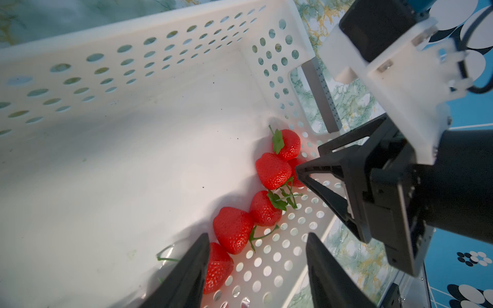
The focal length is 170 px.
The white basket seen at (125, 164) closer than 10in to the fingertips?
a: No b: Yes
b
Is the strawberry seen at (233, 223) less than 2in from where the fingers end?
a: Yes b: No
b
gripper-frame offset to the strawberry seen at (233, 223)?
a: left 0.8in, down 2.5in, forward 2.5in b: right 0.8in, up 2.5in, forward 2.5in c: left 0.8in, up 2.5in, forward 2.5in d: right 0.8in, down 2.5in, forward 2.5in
a
